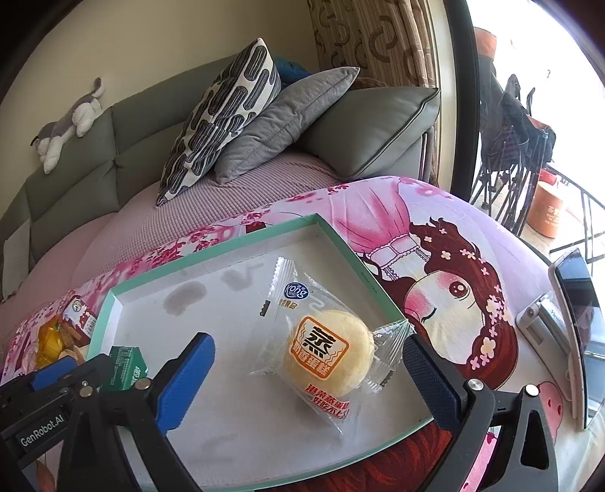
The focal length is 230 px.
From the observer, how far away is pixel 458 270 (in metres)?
0.198

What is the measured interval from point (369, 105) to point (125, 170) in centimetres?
93.1

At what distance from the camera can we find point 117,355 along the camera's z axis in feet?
0.485

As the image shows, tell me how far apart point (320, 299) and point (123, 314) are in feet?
0.855

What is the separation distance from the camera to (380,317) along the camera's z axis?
17.1cm

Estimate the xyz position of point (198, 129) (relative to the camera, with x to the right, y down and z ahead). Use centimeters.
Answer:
(-21.9, -27.9, 37.4)

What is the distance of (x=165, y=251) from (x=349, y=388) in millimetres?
321

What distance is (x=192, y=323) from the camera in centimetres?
20.5

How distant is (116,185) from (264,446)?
3.592 ft

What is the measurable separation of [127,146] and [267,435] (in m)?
1.154

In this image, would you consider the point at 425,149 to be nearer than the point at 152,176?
Yes

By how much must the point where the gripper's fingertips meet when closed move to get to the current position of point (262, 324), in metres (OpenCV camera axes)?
(-0.039, 0.013, 0.065)

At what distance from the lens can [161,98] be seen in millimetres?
648

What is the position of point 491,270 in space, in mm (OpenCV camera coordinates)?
(194, 4, 189)

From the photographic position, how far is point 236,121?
1.263 feet

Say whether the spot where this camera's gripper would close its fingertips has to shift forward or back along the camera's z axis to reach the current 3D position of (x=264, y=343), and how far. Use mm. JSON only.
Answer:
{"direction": "forward", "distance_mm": 51}

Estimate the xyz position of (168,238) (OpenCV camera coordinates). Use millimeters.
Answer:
(-242, -51, 355)

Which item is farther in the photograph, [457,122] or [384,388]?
[457,122]

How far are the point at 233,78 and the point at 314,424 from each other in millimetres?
502

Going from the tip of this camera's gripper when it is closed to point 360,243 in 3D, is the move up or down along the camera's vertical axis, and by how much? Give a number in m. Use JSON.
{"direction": "up", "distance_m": 0.064}

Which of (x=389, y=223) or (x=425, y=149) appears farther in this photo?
(x=425, y=149)

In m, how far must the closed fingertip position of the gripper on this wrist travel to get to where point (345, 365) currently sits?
0.029

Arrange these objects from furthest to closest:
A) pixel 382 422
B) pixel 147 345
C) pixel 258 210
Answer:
pixel 258 210 → pixel 147 345 → pixel 382 422

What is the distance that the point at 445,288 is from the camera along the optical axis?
0.186m

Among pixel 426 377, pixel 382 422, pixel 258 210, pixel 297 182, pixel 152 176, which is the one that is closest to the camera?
pixel 426 377

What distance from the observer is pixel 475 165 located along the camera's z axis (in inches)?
26.22

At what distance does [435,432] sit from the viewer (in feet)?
0.341
